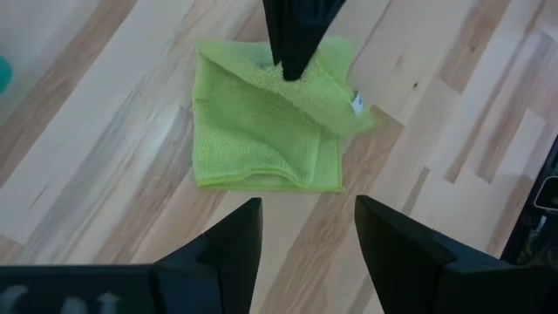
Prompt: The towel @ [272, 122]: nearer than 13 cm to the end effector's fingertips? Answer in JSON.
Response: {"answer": false}

